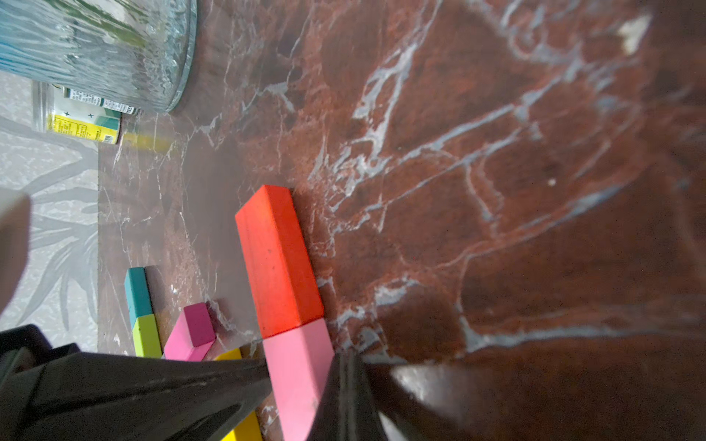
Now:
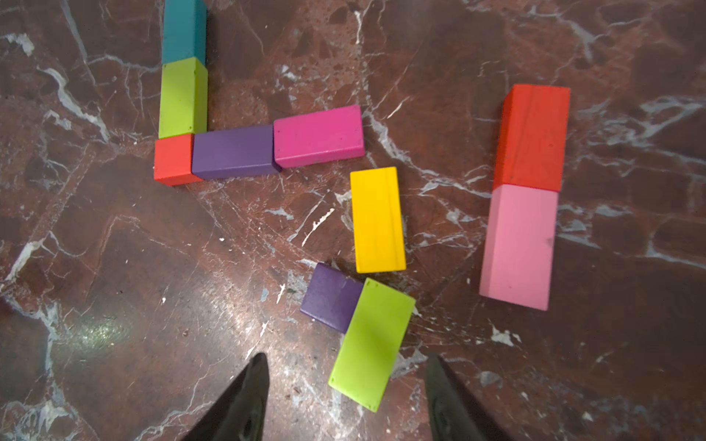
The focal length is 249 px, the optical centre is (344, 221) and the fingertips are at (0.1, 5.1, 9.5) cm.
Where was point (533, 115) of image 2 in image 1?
[253, 240]
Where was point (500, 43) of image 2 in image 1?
[239, 161]
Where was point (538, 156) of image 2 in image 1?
[271, 289]
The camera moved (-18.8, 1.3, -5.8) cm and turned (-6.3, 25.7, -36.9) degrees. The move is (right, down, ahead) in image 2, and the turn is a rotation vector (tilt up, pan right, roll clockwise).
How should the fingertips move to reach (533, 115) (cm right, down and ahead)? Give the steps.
Match in image 1: (253, 240)
Lens distortion: small
With the camera's turn undone = (253, 240) rotated by (6.3, -25.7, 36.9) degrees = (116, 93)
Shift in x = 116 − 533 = -417 px
Pixels from centre = 116 − 344 = -228 px
Depth = (focal length × move right − pixels from centre × move ahead) ÷ shift = (249 × (-18.8) − (-228) × (-5.8)) ÷ (-417) = (-4681.2 − 1322.4) ÷ (-417) = -6003.6 ÷ (-417) = 14.4 cm
Right of the camera ≈ 11.0 cm
Down from the camera ≈ -5.7 cm
Offset = (right, down, depth) − fingertips = (11.0, -5.7, 14.4) − (0.1, 5.1, 9.5) = (10.9, -10.8, 4.9) cm
Would closing now pinch that exact spot? no
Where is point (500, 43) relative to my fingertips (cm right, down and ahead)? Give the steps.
Match in image 1: (239, 161)
Lens distortion: small
With the camera's turn undone = (239, 161) rotated by (6.3, -25.7, 36.9) degrees = (164, -7)
Shift in x = 164 − 500 = -336 px
Pixels from centre = 164 − 344 = -180 px
Depth = (focal length × move right − pixels from centre × move ahead) ÷ shift = (249 × (-18.8) − (-180) × (-5.8)) ÷ (-336) = (-4681.2 − 1044) ÷ (-336) = -5725.2 ÷ (-336) = 17.0 cm
Right of the camera ≈ 10.7 cm
Down from the camera ≈ -11.4 cm
Offset = (right, down, depth) − fingertips = (10.7, -11.4, 17.0) − (0.1, 5.1, 9.5) = (10.6, -16.5, 7.5) cm
Would closing now pinch that exact spot? no
